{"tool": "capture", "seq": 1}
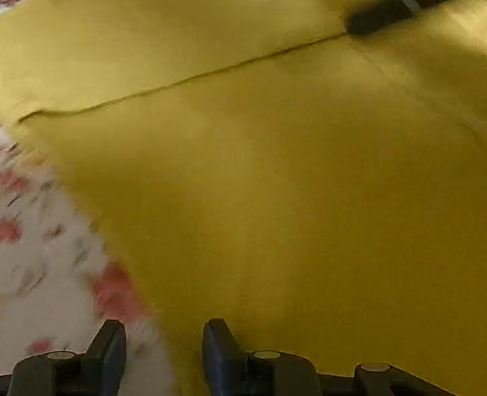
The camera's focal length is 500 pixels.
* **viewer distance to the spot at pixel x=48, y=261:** 17 cm.
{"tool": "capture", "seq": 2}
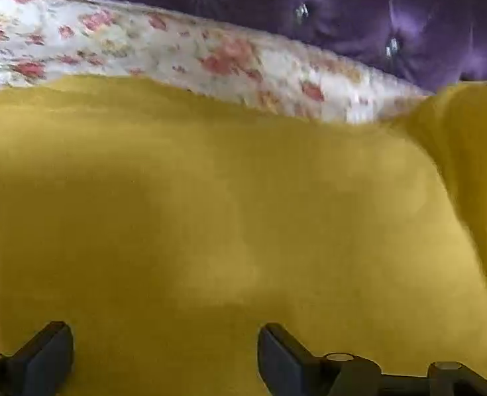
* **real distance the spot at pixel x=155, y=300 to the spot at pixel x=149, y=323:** 1 cm.
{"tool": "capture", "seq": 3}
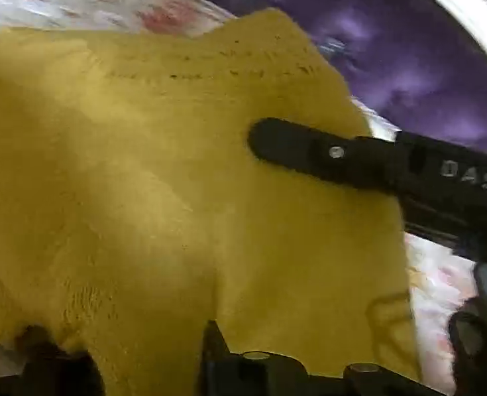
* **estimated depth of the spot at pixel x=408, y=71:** 48 cm.
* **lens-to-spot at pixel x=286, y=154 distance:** 19 cm.
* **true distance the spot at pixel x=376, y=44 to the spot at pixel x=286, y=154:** 32 cm.
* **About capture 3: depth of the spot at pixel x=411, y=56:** 47 cm.
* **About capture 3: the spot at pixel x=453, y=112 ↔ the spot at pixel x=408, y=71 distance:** 8 cm.
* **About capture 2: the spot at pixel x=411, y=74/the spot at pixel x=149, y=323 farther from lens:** The spot at pixel x=411, y=74.
